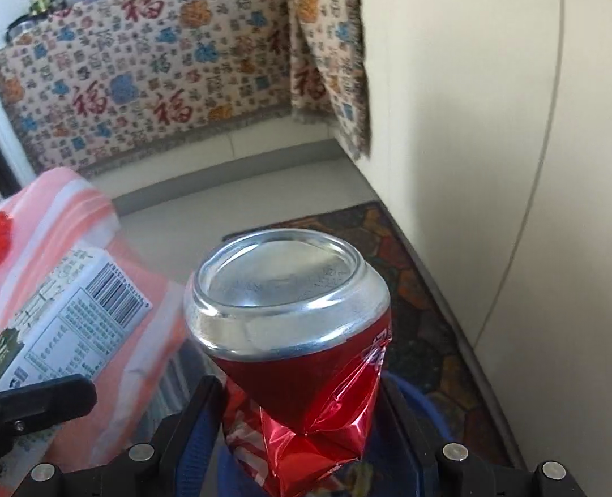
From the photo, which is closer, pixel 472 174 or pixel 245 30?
pixel 472 174

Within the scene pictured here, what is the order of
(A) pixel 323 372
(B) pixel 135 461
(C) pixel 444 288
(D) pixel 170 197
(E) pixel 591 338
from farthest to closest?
(D) pixel 170 197
(C) pixel 444 288
(E) pixel 591 338
(A) pixel 323 372
(B) pixel 135 461

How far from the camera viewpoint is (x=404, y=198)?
70.5 centimetres

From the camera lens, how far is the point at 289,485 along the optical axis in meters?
0.085

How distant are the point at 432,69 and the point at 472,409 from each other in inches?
22.46

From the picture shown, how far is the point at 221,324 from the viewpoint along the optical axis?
0.089 m

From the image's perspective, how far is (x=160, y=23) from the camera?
2.457 ft

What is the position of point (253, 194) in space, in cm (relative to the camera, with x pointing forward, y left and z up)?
(111.8, 17.0, 17.8)

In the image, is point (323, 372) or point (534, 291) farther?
point (534, 291)

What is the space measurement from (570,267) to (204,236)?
91.2 centimetres

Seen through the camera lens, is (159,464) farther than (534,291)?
No

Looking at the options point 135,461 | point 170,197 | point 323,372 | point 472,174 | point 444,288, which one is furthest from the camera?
point 170,197

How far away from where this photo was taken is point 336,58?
2.386ft

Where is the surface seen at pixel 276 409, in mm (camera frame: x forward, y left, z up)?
(89, 8, -44)

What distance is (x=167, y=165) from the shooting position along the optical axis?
105.4 centimetres

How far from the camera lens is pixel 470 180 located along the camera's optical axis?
443 millimetres

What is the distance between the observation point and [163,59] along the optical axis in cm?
82.1

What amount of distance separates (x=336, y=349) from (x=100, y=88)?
3.514 feet

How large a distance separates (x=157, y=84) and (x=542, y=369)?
108.3 centimetres

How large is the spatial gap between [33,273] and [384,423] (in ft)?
1.041

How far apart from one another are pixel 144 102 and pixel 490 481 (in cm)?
109.2

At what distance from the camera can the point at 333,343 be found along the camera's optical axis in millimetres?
85

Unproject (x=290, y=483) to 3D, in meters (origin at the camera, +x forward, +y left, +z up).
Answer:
(0.085, 0.004, -0.069)
